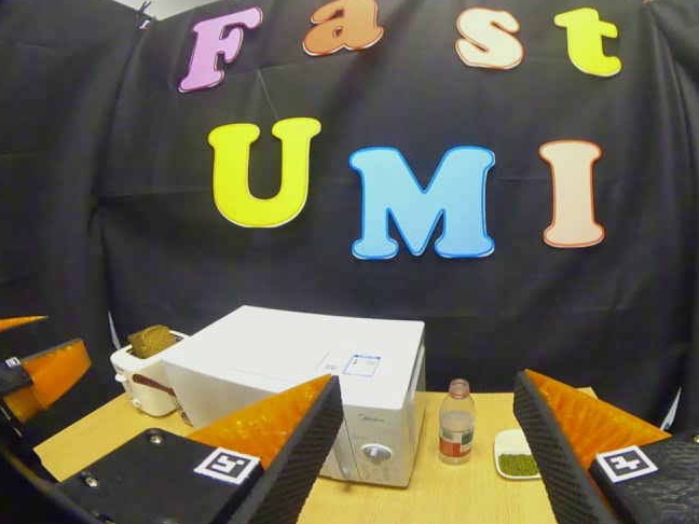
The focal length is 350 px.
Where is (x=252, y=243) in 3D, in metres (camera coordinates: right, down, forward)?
(-0.269, -0.054, 0.935)

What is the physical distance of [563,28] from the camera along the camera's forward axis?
0.608m

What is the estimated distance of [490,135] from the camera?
729 mm

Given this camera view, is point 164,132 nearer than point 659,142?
No

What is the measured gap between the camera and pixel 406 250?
830 millimetres

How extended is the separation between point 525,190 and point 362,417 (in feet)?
2.178

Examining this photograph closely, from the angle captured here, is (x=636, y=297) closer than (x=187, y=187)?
Yes

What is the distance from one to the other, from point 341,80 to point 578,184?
68.5 centimetres

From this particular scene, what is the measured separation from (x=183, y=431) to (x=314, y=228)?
0.642 meters

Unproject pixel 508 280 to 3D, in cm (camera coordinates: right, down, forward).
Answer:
(37.7, 5.6, 76.7)

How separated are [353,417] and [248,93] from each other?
0.944 m

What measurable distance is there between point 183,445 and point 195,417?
22.10 inches

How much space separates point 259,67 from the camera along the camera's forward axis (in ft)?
2.792

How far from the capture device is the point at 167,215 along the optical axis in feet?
3.150

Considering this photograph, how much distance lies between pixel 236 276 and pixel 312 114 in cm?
54.1

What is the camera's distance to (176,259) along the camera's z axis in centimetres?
98.4

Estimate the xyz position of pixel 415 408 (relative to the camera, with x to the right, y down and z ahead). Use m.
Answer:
(0.093, 0.265, 0.500)

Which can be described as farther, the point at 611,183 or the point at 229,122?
the point at 229,122

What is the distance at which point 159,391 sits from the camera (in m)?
0.622

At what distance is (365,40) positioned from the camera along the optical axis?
2.512ft

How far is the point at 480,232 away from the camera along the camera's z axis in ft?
2.537
